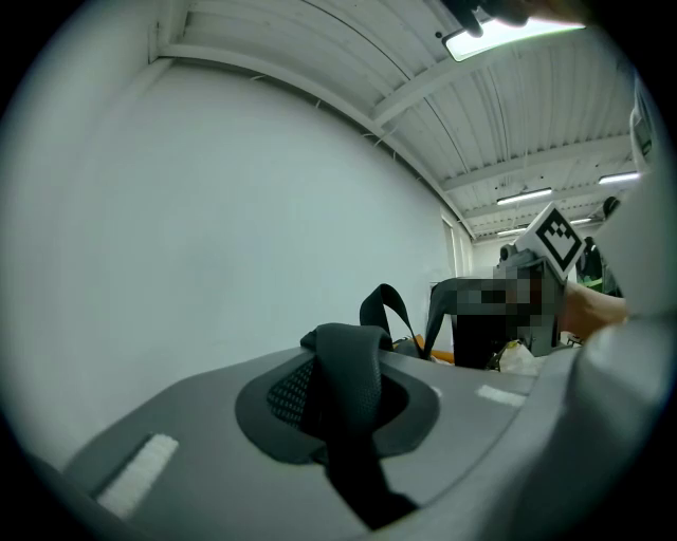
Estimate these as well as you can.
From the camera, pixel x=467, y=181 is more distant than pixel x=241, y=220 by 4.6 ft.
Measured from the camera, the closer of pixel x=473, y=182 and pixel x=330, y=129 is pixel x=330, y=129.
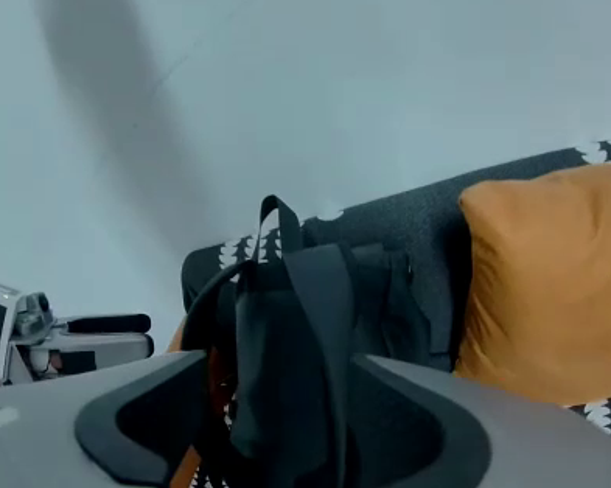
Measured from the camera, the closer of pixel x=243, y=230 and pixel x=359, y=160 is pixel x=359, y=160.
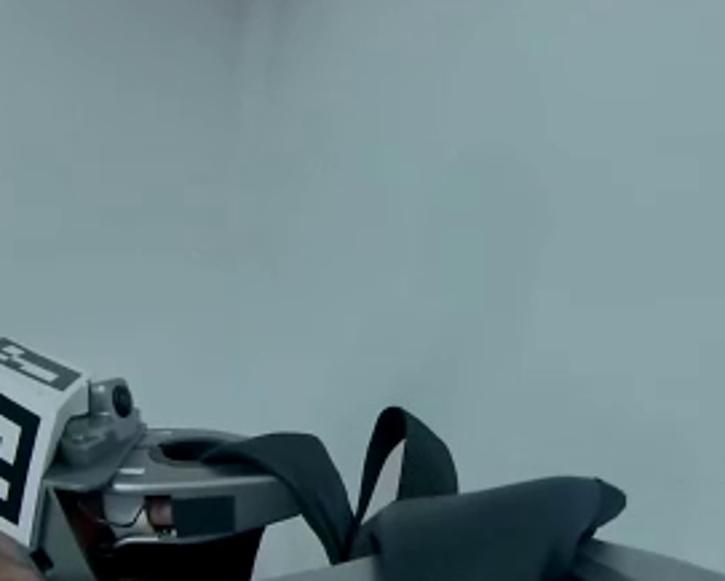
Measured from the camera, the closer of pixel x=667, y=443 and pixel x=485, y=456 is pixel x=667, y=443.
